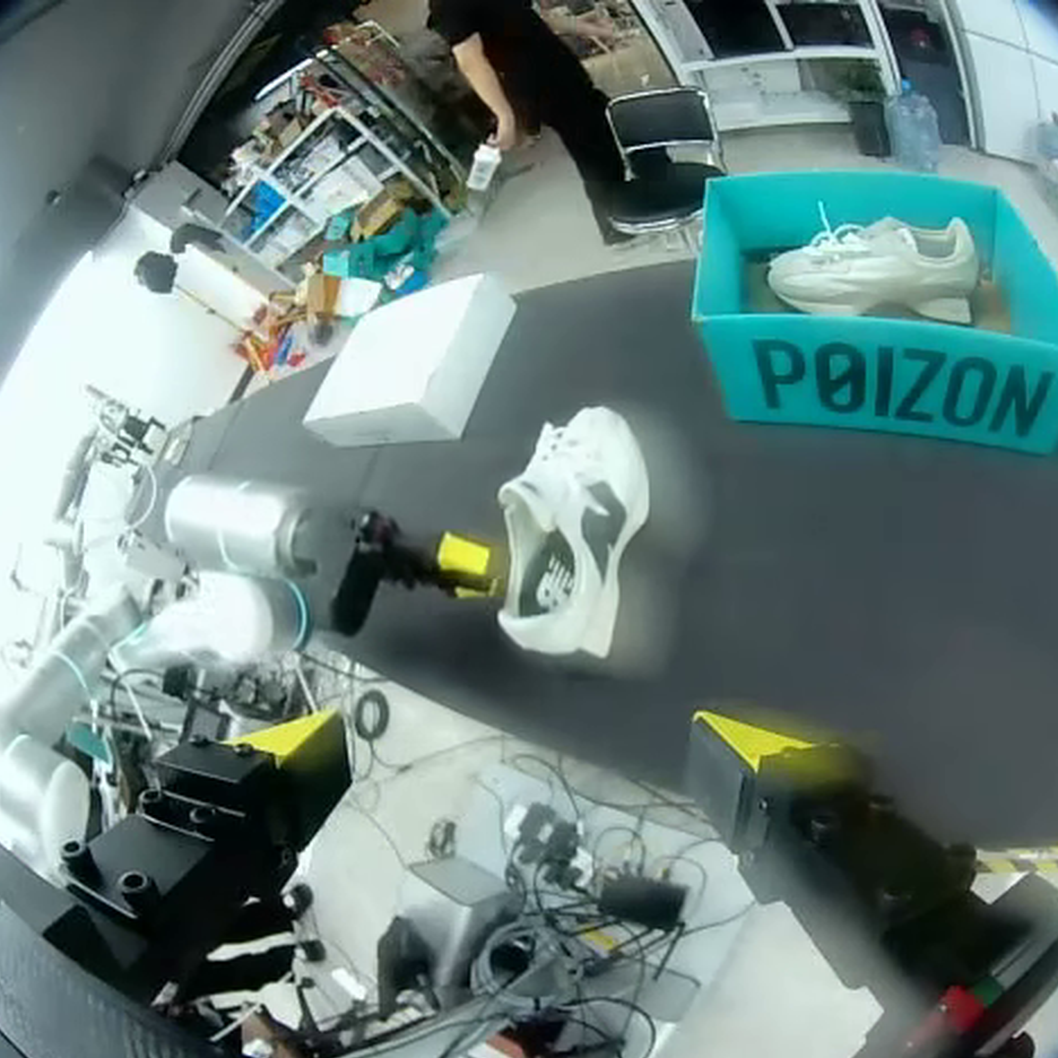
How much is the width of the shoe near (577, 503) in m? 0.136 m
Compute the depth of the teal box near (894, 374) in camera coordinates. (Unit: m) 0.309 m
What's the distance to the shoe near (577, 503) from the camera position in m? 0.466 m
